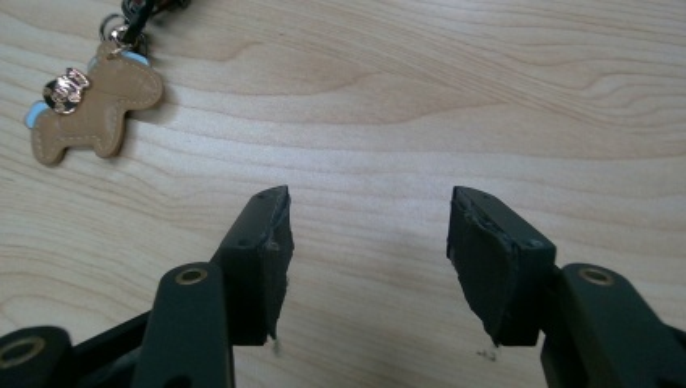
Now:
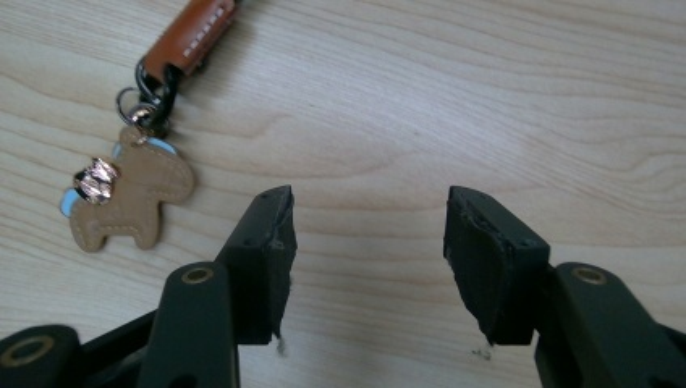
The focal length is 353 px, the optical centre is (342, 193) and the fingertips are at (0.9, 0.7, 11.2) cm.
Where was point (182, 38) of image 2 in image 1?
out of view
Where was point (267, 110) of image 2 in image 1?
[240, 39]
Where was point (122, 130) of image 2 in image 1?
[100, 45]
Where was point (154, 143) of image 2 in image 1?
[130, 56]
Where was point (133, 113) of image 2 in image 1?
[113, 30]
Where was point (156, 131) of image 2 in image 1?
[132, 44]
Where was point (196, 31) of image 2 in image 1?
out of view
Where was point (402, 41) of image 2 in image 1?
out of view
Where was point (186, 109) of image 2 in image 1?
[164, 38]
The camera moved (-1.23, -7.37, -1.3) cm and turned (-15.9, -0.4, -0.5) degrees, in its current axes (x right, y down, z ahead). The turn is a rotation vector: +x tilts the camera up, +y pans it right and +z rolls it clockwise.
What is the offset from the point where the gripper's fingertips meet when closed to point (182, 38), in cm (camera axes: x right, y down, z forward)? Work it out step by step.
Same point in image 1: out of view, so can't triangulate
Depth by eye ≈ 12.2 cm
Right of the camera = (x - centre x) × depth / focal length = (182 - 342) × 12.2 / 353 = -5.5 cm
Down from the camera = (y - centre y) × depth / focal length = (38 - 193) × 12.2 / 353 = -5.4 cm
From the fingertips = (right, down, depth) - fingertips = (-5.5, -5.4, 12.2) - (0.9, 0.7, 11.2) = (-6.4, -6.1, 1.0) cm
Between the fingers? no
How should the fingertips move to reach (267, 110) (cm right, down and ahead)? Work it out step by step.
Same point in image 1: (240, 39)
Lens distortion: small
Corrected for the turn = (240, 39) rotated by (15.9, 0.4, 0.5) degrees = (226, -98)
Shift in y = -98 - 110 = -208 px
Pixels from centre = -98 - 193 = -291 px
Depth = (focal length × move down - pixels from centre × move ahead) / shift = (353 × (-7.37) - (-291) × (-1.3)) / (-208) = (-2601.61 - 378.3) / (-208) = -2979.91 / (-208) = 14.3 cm
Right of the camera = (x - centre x) × depth / focal length = (267 - 342) × 14.3 / 353 = -3.0 cm
Down from the camera = (y - centre y) × depth / focal length = (110 - 193) × 14.3 / 353 = -3.4 cm
From the fingertips = (right, down, depth) - fingertips = (-3.0, -3.4, 14.3) - (0.9, 0.7, 11.2) = (-3.9, -4.1, 3.1) cm
Between the fingers? no
